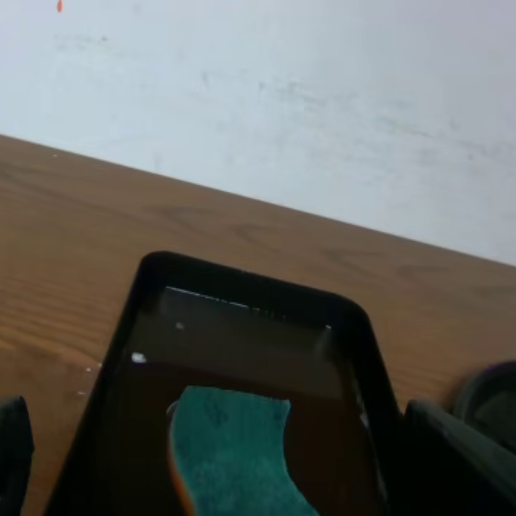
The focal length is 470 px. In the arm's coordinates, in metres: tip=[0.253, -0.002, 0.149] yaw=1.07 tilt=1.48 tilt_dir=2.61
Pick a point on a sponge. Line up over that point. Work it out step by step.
Sponge: pixel (234, 439)
Where the gripper would land: below the image
Error right in the image ≈ 0.047 m
Error up in the image ≈ 0.103 m
Image right, in the arm's axes = (cos(yaw), sin(yaw)) = (cos(1.07), sin(1.07)) = (0.480, 0.877)
Image up, in the arm's axes = (-sin(yaw), cos(yaw)) = (-0.877, 0.480)
Move = error right * image right + error up * image up = 0.047 * (0.480, 0.877) + 0.103 * (-0.877, 0.480) = (-0.068, 0.091) m
Goal = tip + move = (0.253, -0.002) + (-0.068, 0.091) = (0.185, 0.089) m
Length of the move = sqrt((-0.068)^2 + 0.091^2) = 0.114 m
Lined up before the move (within 0.02 m)? 0.114 >= 0.02, so no
